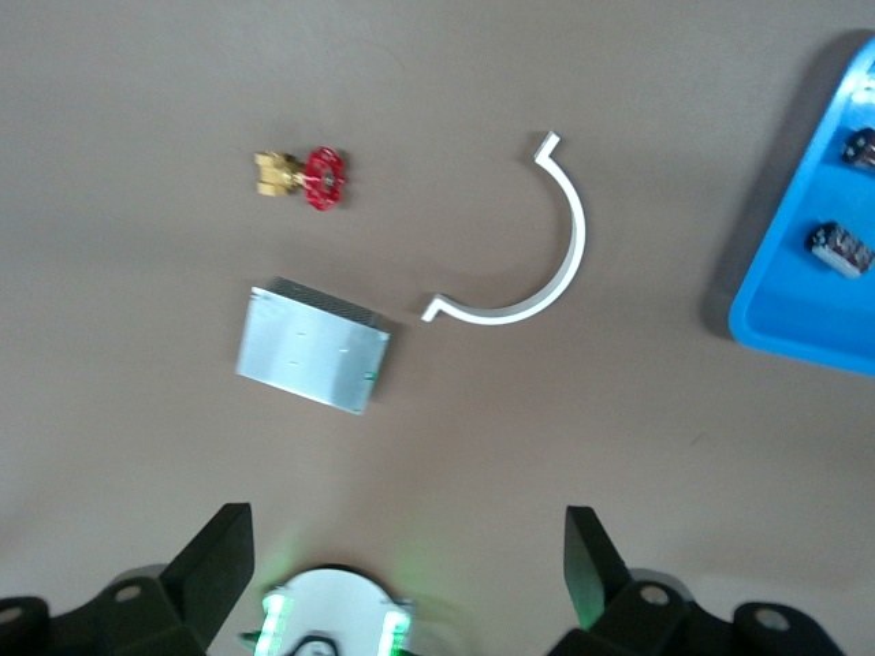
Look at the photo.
Compared with the jaws, the red handwheel is further to the left in the image.
From the metal box at [315, 345], the jaws are off to the right as seen in the photo.
The way the red handwheel must go, vertically in the frame, to land at the metal box at [315, 345] is down.
